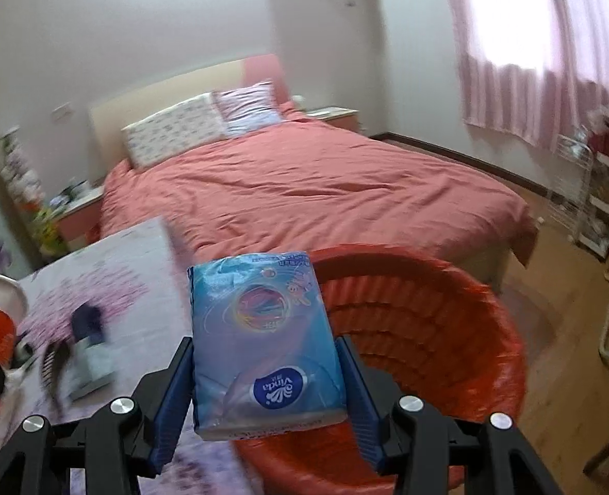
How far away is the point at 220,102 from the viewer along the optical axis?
207.2 cm

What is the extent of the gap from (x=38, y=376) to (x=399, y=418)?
37.5cm

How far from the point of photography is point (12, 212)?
5.318 feet

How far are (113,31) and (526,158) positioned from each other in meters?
3.12

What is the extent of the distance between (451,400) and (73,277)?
0.56 meters

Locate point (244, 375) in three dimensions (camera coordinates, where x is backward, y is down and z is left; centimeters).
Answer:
(-9.0, 3.9, 1.8)

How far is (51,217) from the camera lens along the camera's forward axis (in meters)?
1.65

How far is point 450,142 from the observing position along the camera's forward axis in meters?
2.50

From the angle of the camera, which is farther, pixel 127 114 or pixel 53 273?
pixel 127 114

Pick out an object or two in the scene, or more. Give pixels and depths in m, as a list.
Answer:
- tissue pack [264,331]: 0.100 m
- red bin [464,341]: 0.303 m

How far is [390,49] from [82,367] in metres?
3.24

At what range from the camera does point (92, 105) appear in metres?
1.74

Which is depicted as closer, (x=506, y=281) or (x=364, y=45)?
(x=506, y=281)

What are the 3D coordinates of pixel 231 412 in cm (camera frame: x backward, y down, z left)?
(-8.4, 4.9, 2.1)

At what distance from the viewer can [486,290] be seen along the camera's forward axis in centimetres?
27.6

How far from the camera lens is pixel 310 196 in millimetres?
1128

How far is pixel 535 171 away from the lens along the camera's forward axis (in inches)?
73.34

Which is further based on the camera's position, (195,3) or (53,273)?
(195,3)
